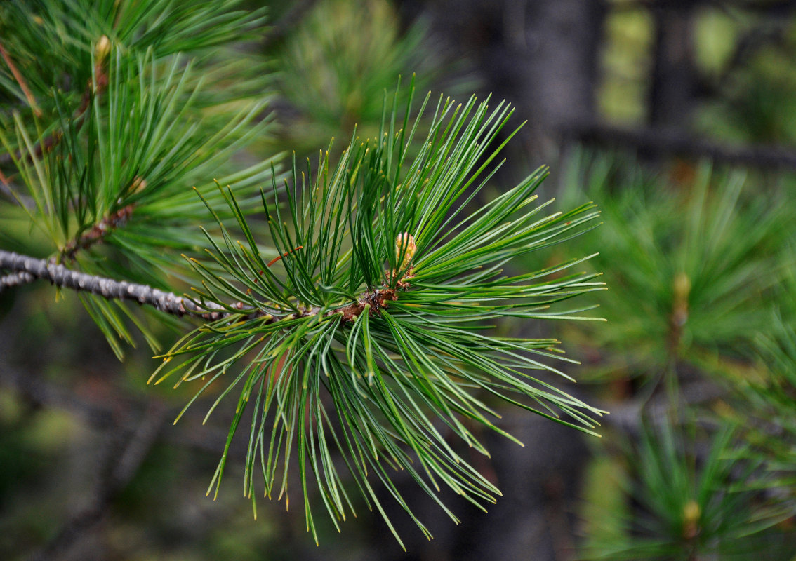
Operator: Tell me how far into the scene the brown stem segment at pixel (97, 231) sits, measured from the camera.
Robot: It's about 23.0 cm away.
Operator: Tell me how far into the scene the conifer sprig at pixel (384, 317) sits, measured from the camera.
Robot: It's about 19.0 cm away.
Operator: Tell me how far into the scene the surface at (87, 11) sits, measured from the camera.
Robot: It's about 23.7 cm away.
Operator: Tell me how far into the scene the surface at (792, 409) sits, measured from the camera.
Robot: It's about 27.0 cm away.
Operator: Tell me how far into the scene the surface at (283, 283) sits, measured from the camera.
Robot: It's about 18.8 cm away.
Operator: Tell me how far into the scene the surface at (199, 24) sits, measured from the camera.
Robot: It's about 25.8 cm away.
